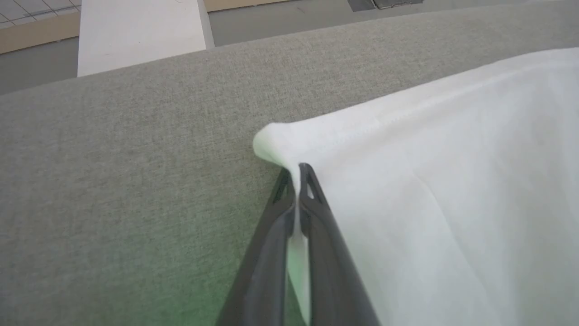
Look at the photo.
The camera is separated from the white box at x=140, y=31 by 39.9 centimetres.
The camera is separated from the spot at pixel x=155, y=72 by 13.0 centimetres.
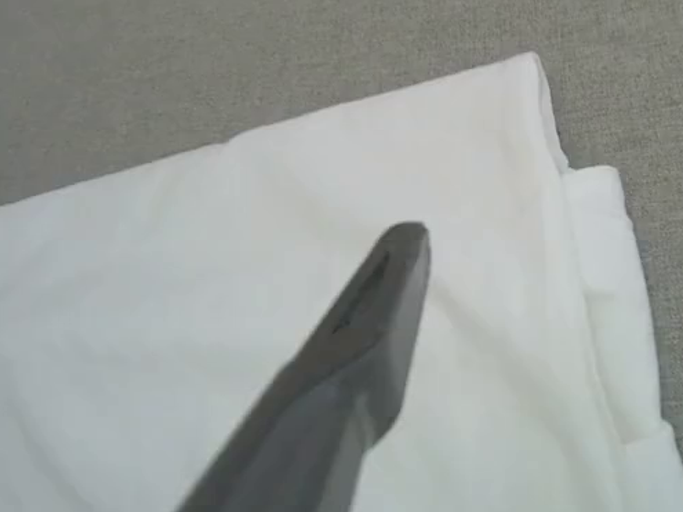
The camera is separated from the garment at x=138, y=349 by 23.8 centimetres.
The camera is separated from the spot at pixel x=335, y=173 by 21.9 centimetres.
